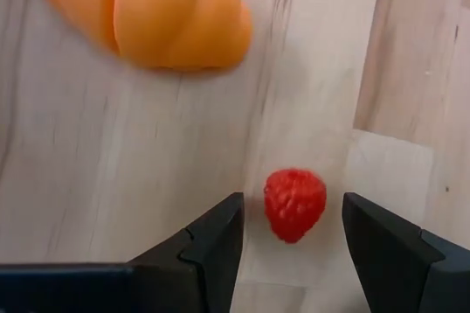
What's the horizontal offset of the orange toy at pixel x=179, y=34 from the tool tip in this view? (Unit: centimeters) left: 3.8
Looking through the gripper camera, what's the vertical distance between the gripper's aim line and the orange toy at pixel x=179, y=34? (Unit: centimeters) up: 6.1
